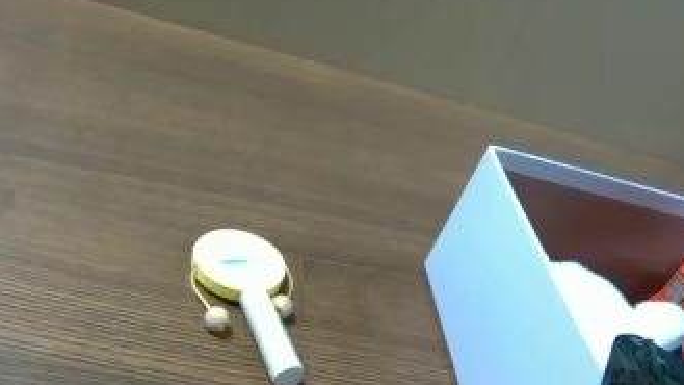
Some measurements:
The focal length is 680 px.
From the look of it, point (x=169, y=329) is 31.8 centimeters from the camera.
Going straight from point (x=152, y=254) to point (x=504, y=169) covers 19.9 centimeters.
In this image, the depth of point (x=504, y=169) is roughly 38.8 centimeters.
From the viewpoint of this photo, point (x=680, y=107) is 69.1 centimeters away.
Point (x=630, y=275) and point (x=169, y=329) sit about 29.0 centimeters from each other.
The camera is separated from point (x=630, y=275) by 44.5 centimeters.
The image puts point (x=152, y=254) at a depth of 35.2 centimeters.
